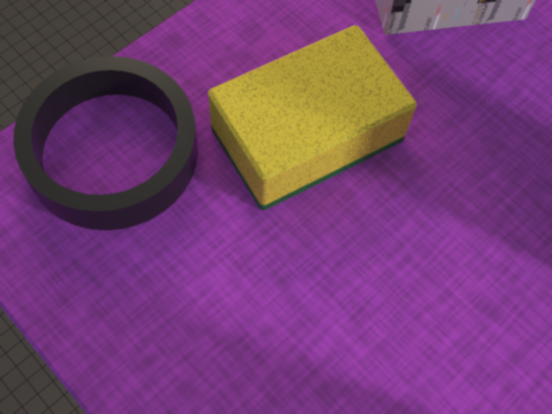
Q1. Please report the distance between the lens and the sponge at pixel <310, 116>. In m, please. Round it.
A1. 0.38 metres.

Q2. What depth would a depth sensor at the camera report for pixel <305, 129> (m)? Round it.
A2. 0.38 metres.

Q3. Find the depth of pixel <34, 158>. In m, please. Round it.
A3. 0.38 metres.

Q4. Looking at this photo, what's the depth of pixel <66, 276> (m)? Round it.
A4. 0.38 metres.

